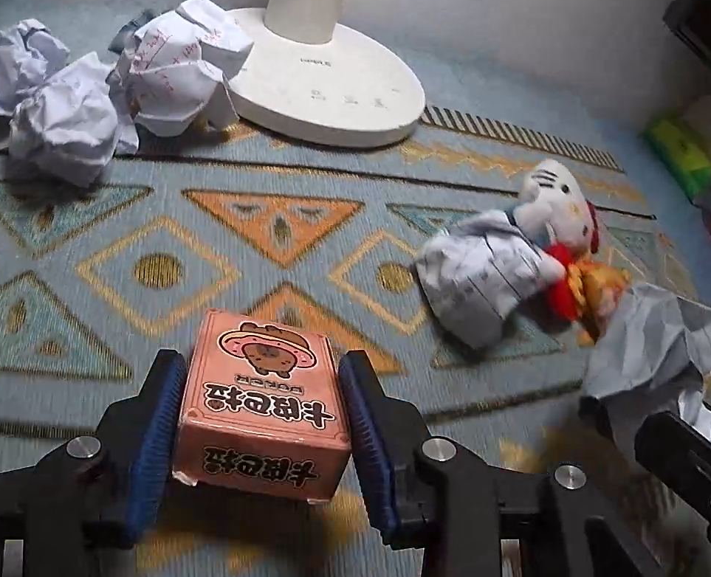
Question: I want the one farther from the camera, the pink card box @ (x=264, y=421) or the spot at pixel (x=82, y=299).
Answer: the spot at pixel (x=82, y=299)

Question: Which is closest to the camera between the spot at pixel (x=185, y=223) and the spot at pixel (x=108, y=277)?
Answer: the spot at pixel (x=108, y=277)

Question: What's the depth of the spot at pixel (x=297, y=482) in this frame?
Answer: 100 mm

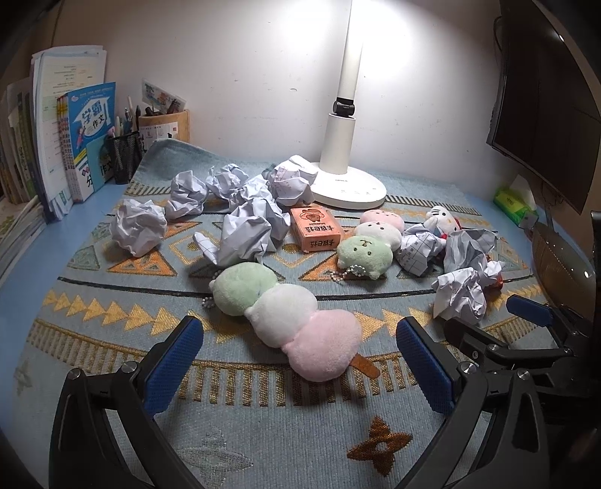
Question: I want the one farther from the camera, the three-ball dango plush @ (x=285, y=312) or the orange box @ (x=317, y=229).
Answer: the orange box

Question: Which is closest to the camera between the spot at pixel (x=338, y=255) and the spot at pixel (x=197, y=182)?
Answer: the spot at pixel (x=338, y=255)

Question: What's the depth of the spot at pixel (x=286, y=256) in this frame?
Answer: 224 mm

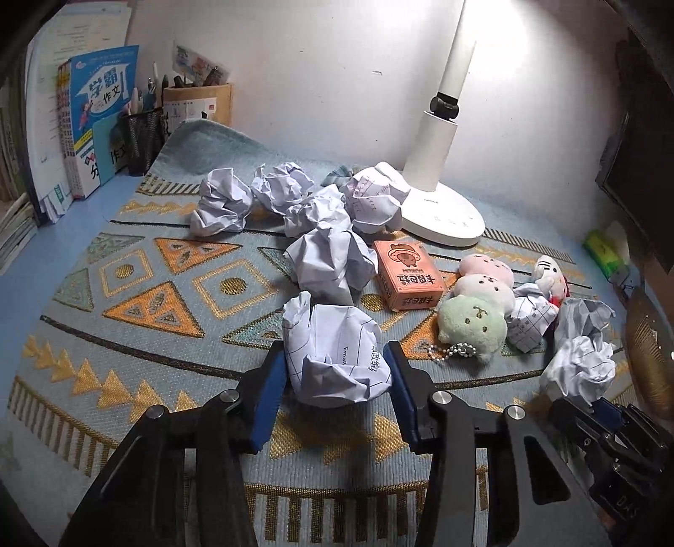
Question: I want the one farther from the camera, the green plush @ (x=472, y=324) or the pink plush @ (x=485, y=265).
Answer: the pink plush

Question: Which is closest to the camera between the crumpled white paper ball @ (x=333, y=341) and the pen holder @ (x=143, y=139)?
Answer: the crumpled white paper ball

Question: What's the depth of the spot at pixel (x=314, y=418) in this frame?
Answer: 119 mm

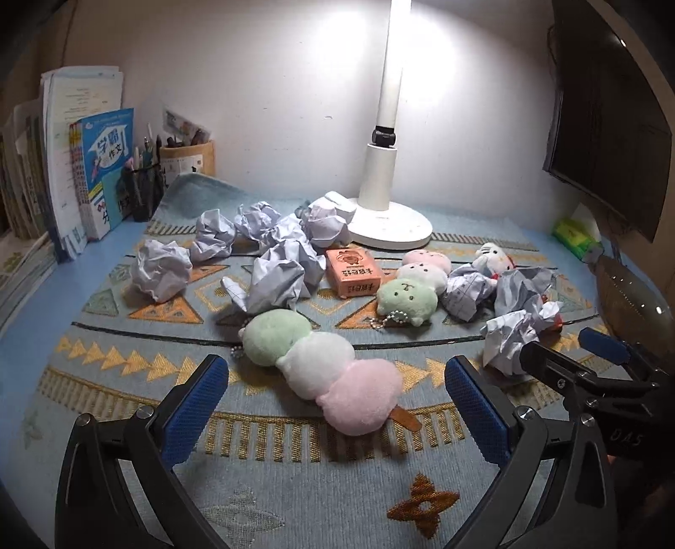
Question: I want the one farther from the camera, the large three-ball dango plush skewer @ (x=321, y=365) or the white round-based desk lamp @ (x=386, y=220).
Answer: the white round-based desk lamp

Question: Which is closest to the camera between the small orange cardboard box @ (x=353, y=273) and the patterned woven mat @ (x=127, y=363)?
Answer: the patterned woven mat

Question: What's the depth of the small three-ball plush keychain @ (x=411, y=285) in this frame?
Answer: 212 mm

